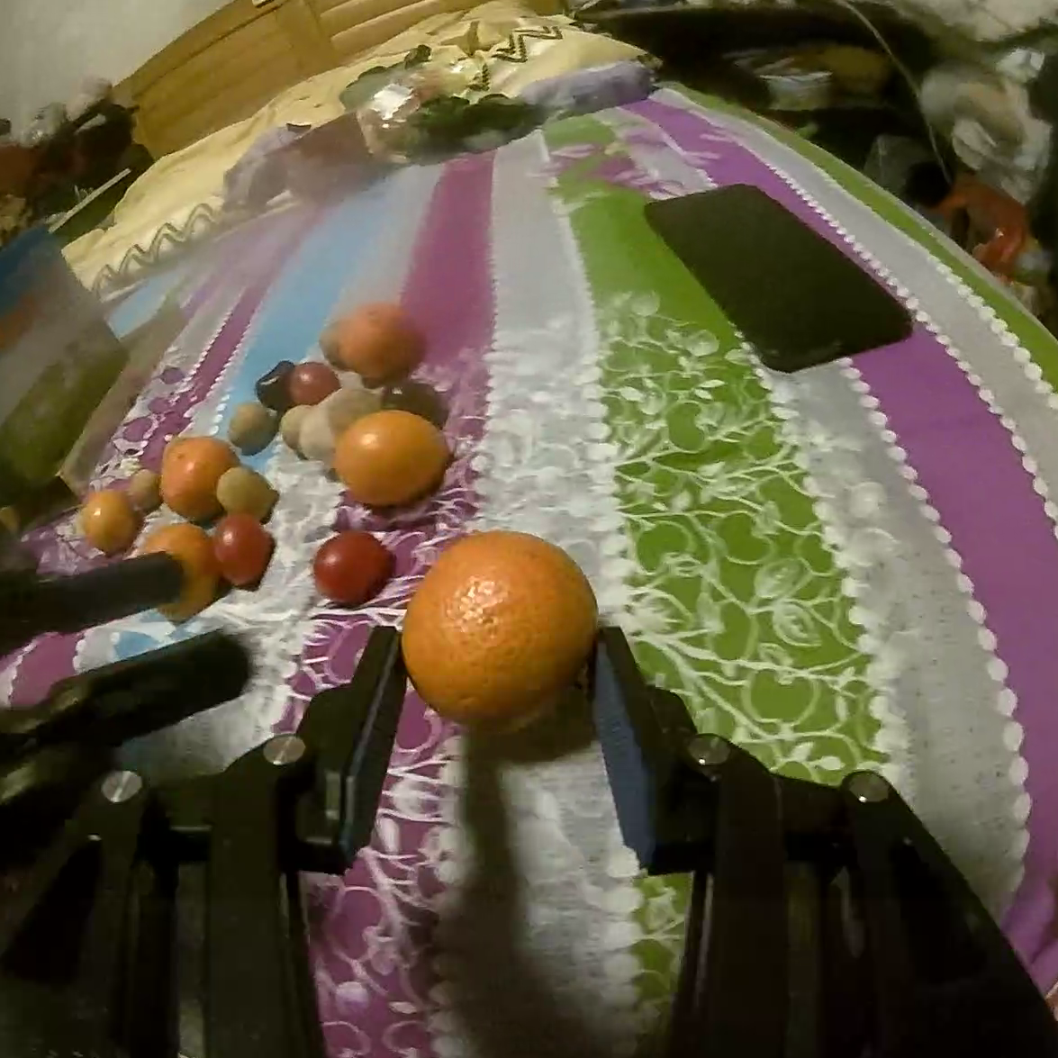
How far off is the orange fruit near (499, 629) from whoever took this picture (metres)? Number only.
0.102
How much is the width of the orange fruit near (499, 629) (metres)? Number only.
0.037
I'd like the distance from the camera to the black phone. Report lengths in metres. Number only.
0.199
